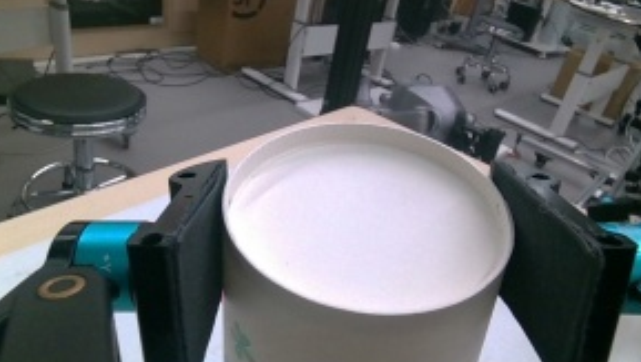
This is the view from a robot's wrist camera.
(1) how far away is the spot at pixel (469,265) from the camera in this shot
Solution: 9 cm
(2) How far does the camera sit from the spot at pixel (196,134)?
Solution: 204 cm
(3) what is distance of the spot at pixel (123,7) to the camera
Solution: 265 cm
